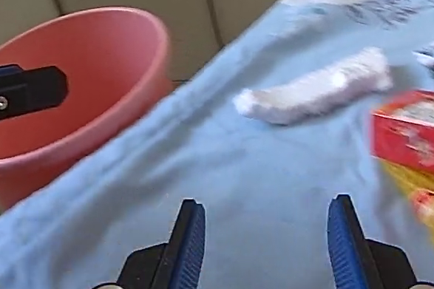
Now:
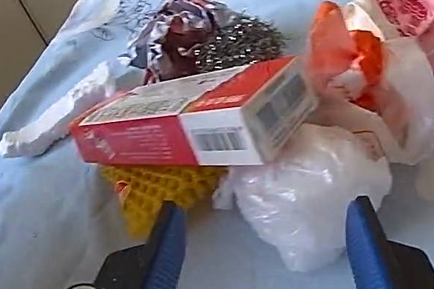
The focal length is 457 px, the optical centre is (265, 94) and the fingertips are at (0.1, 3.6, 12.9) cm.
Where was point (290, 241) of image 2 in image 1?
out of view
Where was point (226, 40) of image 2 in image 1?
out of view
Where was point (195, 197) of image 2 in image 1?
out of view
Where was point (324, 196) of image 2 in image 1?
out of view
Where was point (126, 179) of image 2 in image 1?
[433, 190]
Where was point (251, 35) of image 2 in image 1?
out of view
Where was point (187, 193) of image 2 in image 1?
out of view
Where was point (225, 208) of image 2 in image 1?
out of view
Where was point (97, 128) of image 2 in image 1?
[423, 129]
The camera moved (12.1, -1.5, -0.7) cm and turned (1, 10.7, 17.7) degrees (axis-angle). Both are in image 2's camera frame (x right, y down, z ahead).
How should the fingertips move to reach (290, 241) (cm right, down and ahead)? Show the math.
Same point in image 1: out of view, so can't triangulate
Depth by eye ~ 16.0 cm
Right of the camera ~ 0.9 cm
Down from the camera ~ 5.3 cm
From the fingertips = (right, down, depth) - fingertips = (0.9, 5.3, 16.0) - (0.1, 3.6, 12.9) = (0.8, 1.7, 3.1) cm
If I closed now, would that point be between the fingertips? no
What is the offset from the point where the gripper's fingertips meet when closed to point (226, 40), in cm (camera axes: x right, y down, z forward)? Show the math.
Same point in image 1: out of view, so can't triangulate
Depth by eye ~ 23.6 cm
Right of the camera = (x - centre x) * depth / focal length = (226 - 265) * 23.6 / 457 = -2.0 cm
Down from the camera = (y - centre y) * depth / focal length = (40 - 94) * 23.6 / 457 = -2.8 cm
From the fingertips = (right, down, depth) - fingertips = (-2.0, -2.8, 23.6) - (0.1, 3.6, 12.9) = (-2.1, -6.4, 10.7) cm
If I closed now, would that point be between the fingertips? no
